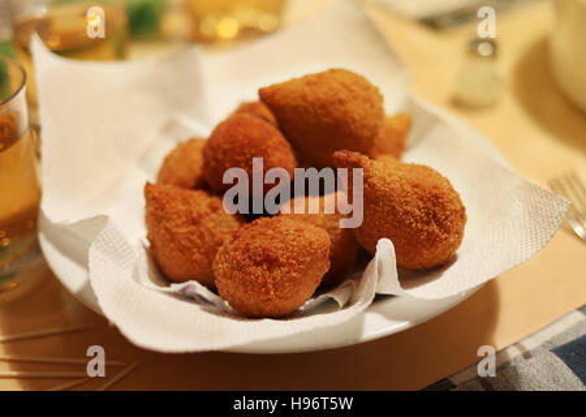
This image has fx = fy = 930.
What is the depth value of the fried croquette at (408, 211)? roughly 0.402 m
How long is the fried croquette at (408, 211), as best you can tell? roughly 0.067 m
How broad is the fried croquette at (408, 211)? roughly 0.045 m
